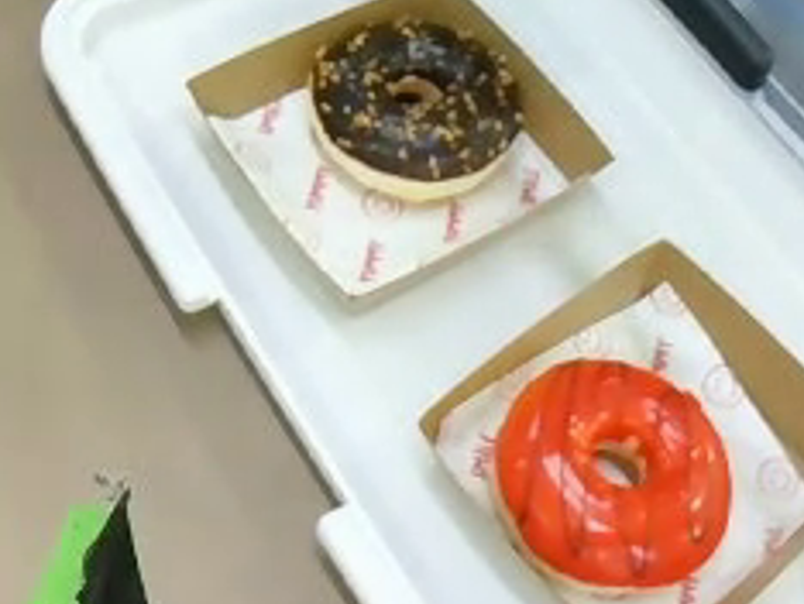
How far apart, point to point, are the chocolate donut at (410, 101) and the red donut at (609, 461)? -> 7.1 inches
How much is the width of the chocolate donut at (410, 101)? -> 3.5 inches
